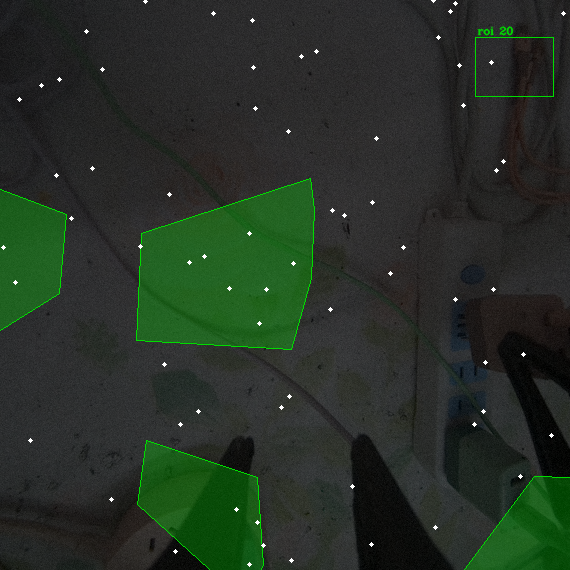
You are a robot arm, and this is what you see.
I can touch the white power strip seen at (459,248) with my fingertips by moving 110 millimetres right, 5 millimetres up and 141 millimetres forward.
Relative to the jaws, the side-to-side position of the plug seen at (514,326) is 123 millimetres right.
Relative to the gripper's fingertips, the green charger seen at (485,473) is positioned 115 millimetres right, 105 millimetres down and 63 millimetres forward.
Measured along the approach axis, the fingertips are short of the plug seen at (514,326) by 88 millimetres.
